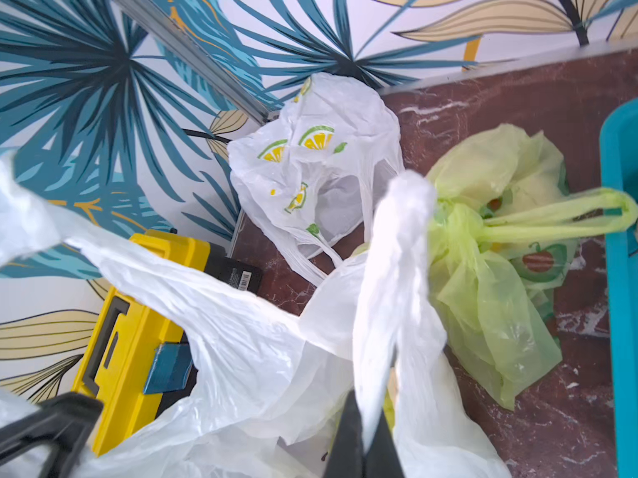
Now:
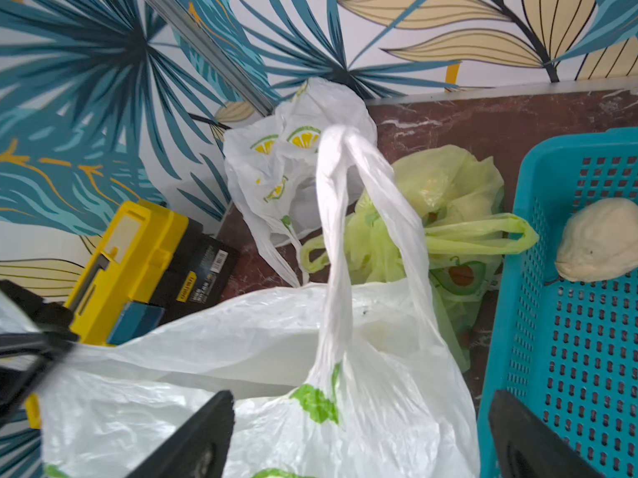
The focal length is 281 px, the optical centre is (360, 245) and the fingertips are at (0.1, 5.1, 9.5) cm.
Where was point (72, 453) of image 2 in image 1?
out of view
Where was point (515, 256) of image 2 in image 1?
[618, 233]
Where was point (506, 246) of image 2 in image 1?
[609, 225]
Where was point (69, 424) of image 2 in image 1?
out of view
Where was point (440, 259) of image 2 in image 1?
[517, 247]
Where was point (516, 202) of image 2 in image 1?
[603, 174]
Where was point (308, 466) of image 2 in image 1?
out of view
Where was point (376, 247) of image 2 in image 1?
[459, 245]
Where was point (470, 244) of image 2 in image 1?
[562, 227]
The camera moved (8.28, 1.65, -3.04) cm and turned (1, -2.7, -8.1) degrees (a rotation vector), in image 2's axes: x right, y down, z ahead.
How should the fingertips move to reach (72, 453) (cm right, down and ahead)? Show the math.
Match in image 1: out of view, so can't triangulate
Depth by eye ≈ 17.4 cm
Right of the camera ≈ -17.9 cm
Down from the camera ≈ 12.1 cm
Offset = (right, down, depth) − fingertips = (-17.9, 12.1, 17.4) − (0.1, 5.1, 9.5) = (-18.0, 7.0, 7.9) cm
Would the fingertips close on that exact spot? no
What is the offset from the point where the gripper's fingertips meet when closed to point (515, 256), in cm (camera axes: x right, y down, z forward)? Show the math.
Match in image 1: (618, 233)
Lens distortion: small
Corrected for the turn = (618, 233) rotated by (-1, 2.7, 8.1) degrees = (642, 277)
Shift in x = 642 − 515 = 127 px
Pixels from centre = 642 − 360 = 282 px
Depth = (focal length × move right − pixels from centre × move ahead) ÷ shift = (281 × 8.28 − 282 × (-3.04)) ÷ 127 = (2326.68 − (-857.28)) ÷ 127 = 3183.96 ÷ 127 = 25.1 cm
Right of the camera = (x − centre x) × depth ÷ focal length = (515 − 360) × 25.1 ÷ 281 = 13.8 cm
Down from the camera = (y − centre y) × depth ÷ focal length = (256 − 245) × 25.1 ÷ 281 = 1.0 cm
Offset = (right, down, depth) − fingertips = (13.8, 1.0, 25.1) − (0.1, 5.1, 9.5) = (13.7, -4.1, 15.6) cm
Would the fingertips close on that exact spot? no
